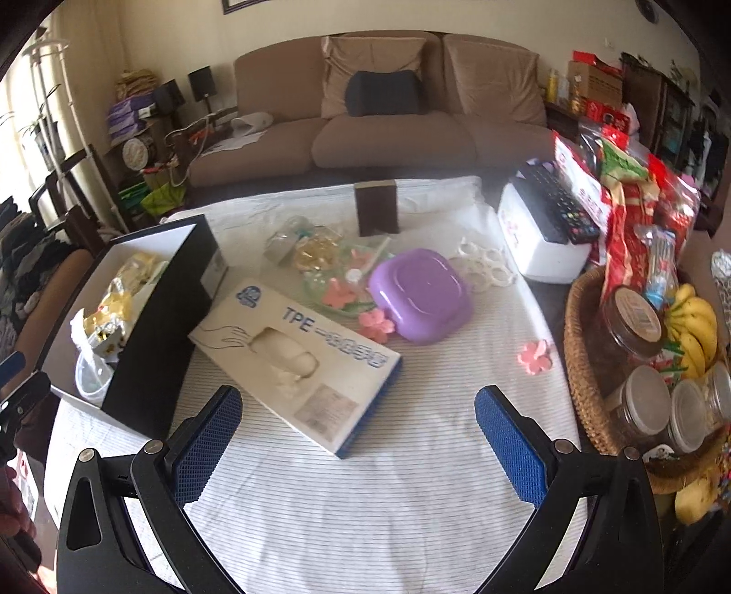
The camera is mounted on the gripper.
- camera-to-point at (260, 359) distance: 0.319 metres
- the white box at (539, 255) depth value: 0.334 metres
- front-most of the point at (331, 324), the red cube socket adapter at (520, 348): red cube socket adapter not visible
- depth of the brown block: 0.448 metres
